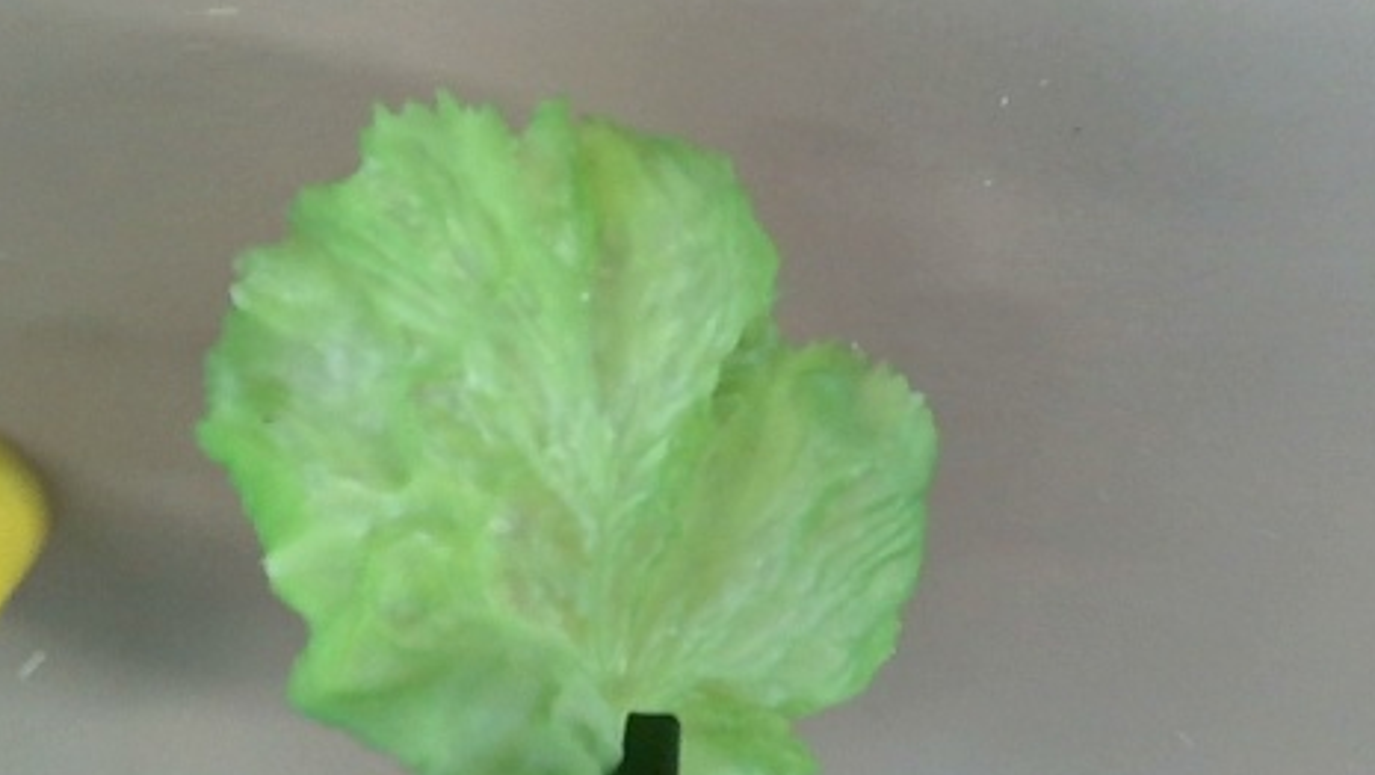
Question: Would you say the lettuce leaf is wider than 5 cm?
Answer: yes

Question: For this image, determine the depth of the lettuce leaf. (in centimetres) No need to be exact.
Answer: The image puts the lettuce leaf at a depth of 14 cm.

